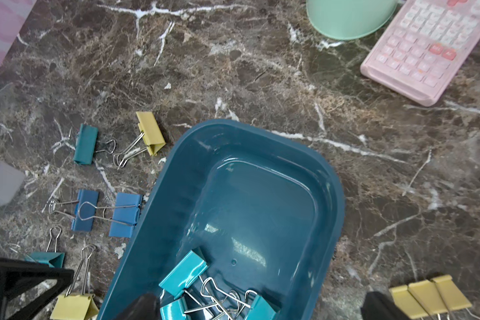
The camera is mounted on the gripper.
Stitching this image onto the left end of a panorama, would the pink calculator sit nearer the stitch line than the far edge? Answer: Yes.
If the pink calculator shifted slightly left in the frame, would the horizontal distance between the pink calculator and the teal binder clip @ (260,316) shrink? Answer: Yes.
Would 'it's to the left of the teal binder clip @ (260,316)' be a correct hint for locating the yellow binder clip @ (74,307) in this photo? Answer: Yes.
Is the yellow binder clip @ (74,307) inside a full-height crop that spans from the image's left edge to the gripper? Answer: Yes.
